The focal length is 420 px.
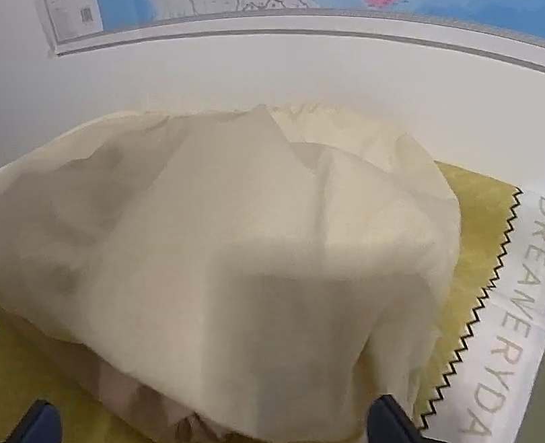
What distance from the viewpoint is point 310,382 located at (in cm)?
13.9

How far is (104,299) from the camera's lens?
6.08 inches

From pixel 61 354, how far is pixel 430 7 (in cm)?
29.3

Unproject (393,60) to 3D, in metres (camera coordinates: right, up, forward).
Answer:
(0.083, 0.110, 0.260)

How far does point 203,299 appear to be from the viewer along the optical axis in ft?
0.481

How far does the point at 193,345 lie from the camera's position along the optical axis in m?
0.141

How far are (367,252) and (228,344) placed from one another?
0.211 feet

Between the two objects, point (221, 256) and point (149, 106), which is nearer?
point (221, 256)

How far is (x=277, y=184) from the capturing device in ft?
0.572

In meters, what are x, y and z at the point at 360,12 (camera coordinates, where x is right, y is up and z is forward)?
(0.063, 0.143, 0.255)

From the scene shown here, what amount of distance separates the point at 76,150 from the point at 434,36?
263 mm

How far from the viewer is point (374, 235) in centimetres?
16.7

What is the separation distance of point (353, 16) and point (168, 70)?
21.5 cm

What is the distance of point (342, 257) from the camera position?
15.6 cm

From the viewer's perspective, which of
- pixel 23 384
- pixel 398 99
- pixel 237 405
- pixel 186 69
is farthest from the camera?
pixel 186 69

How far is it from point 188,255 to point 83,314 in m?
0.051

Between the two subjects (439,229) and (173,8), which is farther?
(173,8)

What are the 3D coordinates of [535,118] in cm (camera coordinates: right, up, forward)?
(16.1, 7.0, 21.3)

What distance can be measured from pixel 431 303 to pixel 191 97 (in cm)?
32.6

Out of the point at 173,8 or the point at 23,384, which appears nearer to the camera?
the point at 23,384

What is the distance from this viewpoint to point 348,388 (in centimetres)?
14.1

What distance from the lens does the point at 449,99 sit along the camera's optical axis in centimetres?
24.9

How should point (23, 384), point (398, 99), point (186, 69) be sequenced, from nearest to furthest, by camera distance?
1. point (23, 384)
2. point (398, 99)
3. point (186, 69)
